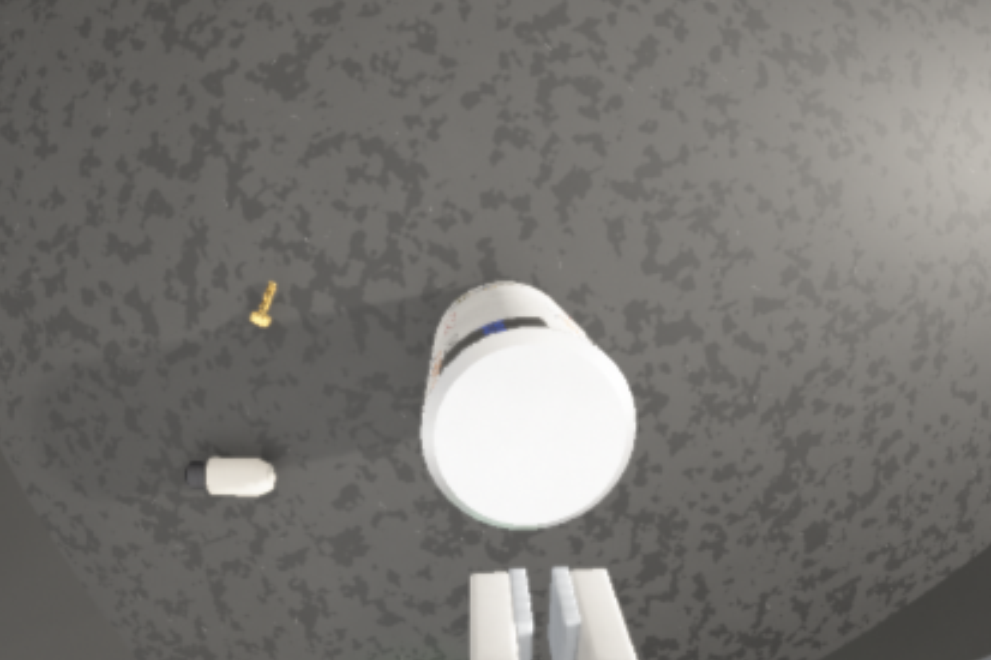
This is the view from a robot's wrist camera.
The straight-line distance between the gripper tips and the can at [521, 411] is 9.4 cm.
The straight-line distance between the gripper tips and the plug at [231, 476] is 24.3 cm.
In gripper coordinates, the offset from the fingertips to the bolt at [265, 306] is 10.8 cm to the left, 1.2 cm up and 20.8 cm forward.
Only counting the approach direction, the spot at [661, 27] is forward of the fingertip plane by 22.0 cm.
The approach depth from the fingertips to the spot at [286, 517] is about 21.2 cm.
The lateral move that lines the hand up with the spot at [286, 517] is 10.8 cm to the left.
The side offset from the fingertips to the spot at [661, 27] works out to 8.2 cm to the right.
